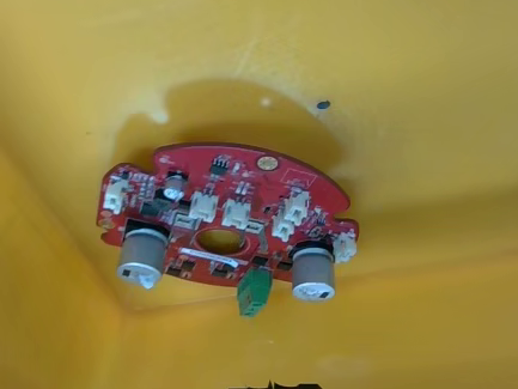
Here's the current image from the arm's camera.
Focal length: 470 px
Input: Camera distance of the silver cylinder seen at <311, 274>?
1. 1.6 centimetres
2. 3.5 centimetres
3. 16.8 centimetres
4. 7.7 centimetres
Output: 3
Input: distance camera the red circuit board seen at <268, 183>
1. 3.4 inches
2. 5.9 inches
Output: 2
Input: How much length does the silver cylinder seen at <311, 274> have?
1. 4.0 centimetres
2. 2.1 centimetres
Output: 2
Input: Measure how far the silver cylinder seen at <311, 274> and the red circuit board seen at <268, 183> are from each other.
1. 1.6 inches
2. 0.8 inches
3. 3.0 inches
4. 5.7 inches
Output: 1
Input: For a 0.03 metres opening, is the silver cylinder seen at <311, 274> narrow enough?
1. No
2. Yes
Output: 2
